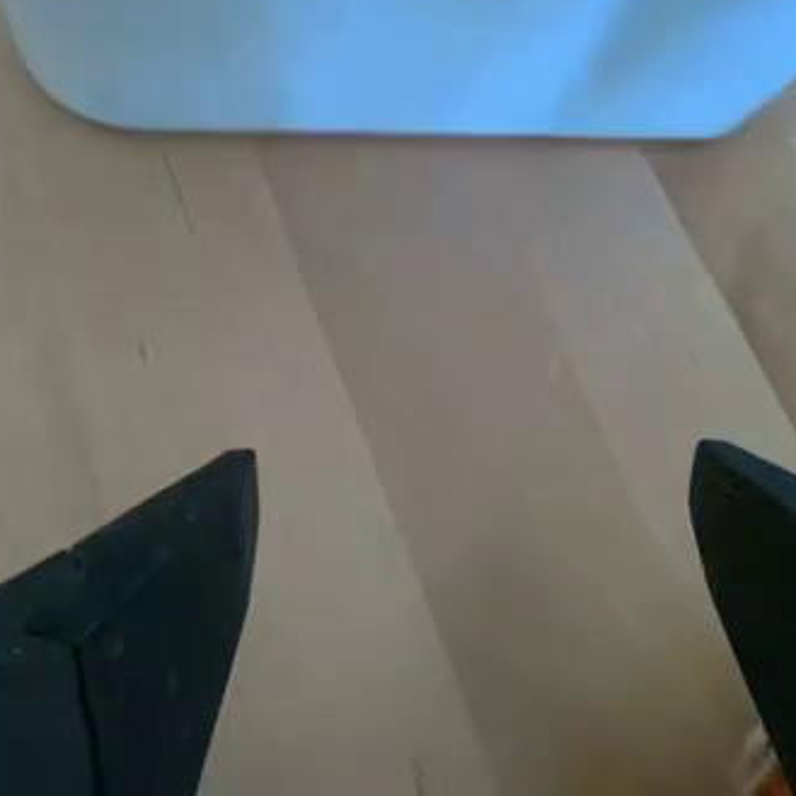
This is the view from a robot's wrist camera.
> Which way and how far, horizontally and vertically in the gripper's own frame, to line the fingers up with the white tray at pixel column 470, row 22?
0.003 m right, then 0.063 m up.
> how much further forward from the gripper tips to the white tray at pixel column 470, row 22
Roughly 0.058 m.
